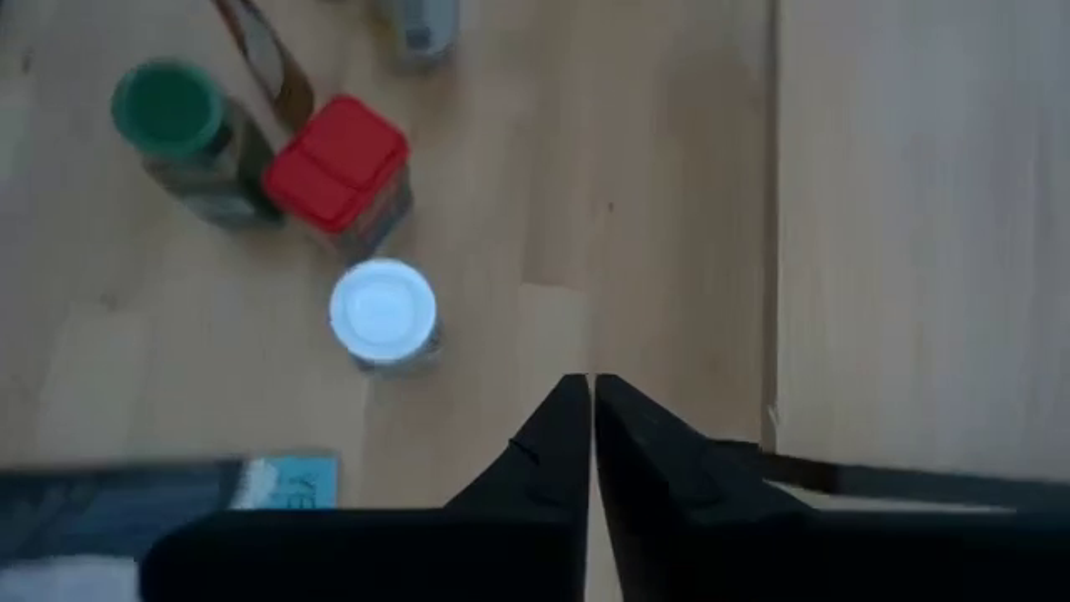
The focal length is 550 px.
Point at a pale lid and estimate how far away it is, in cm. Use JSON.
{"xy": [385, 308], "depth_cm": 23.3}
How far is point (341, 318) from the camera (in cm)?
22.9
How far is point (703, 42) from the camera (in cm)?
41.6
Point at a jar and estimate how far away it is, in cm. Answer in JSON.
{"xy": [194, 136], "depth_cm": 23.3}
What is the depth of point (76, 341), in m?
0.302
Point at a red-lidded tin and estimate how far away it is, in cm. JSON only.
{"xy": [336, 176], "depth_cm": 26.5}
